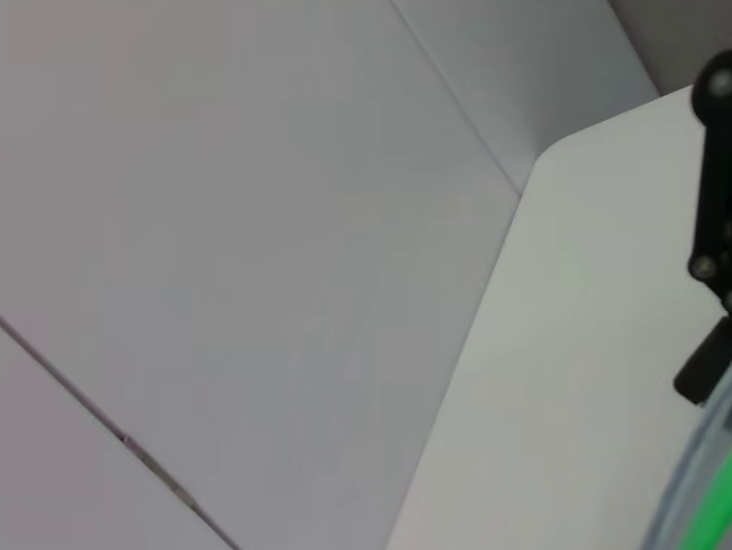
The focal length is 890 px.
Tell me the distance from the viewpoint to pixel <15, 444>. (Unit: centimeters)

34.8 centimeters

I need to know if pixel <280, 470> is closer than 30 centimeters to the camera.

no

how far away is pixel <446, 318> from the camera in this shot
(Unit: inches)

23.0 inches

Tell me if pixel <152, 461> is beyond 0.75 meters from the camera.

no

